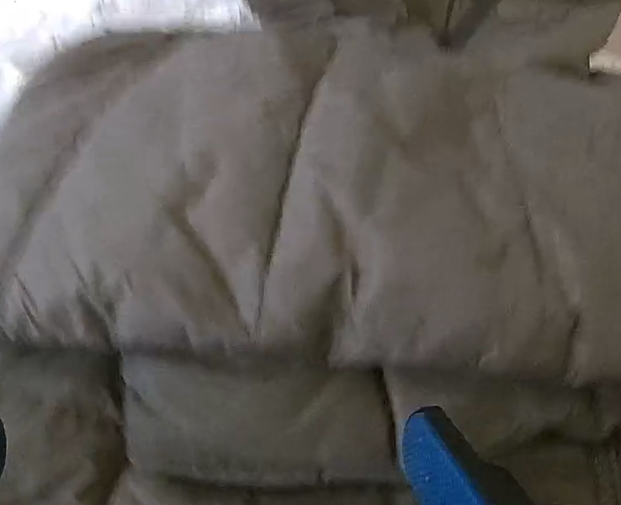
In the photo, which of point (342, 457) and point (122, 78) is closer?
point (342, 457)

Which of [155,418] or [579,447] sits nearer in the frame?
[155,418]

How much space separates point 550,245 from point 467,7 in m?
0.271

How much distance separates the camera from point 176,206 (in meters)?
0.136

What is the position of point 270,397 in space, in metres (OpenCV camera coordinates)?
(-0.009, 0.036, 0.126)

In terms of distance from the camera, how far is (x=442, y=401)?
13.3 cm

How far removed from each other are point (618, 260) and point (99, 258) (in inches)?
5.94

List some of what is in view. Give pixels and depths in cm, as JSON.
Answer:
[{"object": "jacket", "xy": [293, 227], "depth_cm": 13.5}]

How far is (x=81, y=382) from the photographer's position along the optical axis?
0.135 m

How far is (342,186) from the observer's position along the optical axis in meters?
0.139

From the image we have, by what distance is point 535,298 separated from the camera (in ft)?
0.413

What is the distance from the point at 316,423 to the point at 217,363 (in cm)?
3.0

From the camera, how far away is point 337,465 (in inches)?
4.86

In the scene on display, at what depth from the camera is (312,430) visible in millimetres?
125

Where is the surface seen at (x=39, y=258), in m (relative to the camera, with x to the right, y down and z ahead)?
(-0.074, 0.001, 0.129)

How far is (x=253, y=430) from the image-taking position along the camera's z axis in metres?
0.122

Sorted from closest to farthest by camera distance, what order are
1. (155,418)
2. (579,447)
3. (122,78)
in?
(155,418) < (579,447) < (122,78)

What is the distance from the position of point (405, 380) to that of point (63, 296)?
93 mm
